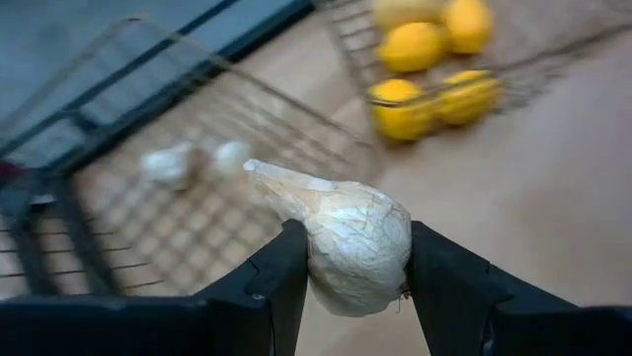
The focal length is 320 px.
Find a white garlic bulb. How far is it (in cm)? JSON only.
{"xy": [168, 164], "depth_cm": 33.2}
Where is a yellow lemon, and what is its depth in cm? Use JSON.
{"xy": [411, 49], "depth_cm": 34.7}
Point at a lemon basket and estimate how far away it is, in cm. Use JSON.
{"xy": [540, 34], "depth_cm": 37.3}
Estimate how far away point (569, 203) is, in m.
0.302
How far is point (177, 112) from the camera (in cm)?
40.2
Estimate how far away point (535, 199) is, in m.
0.307
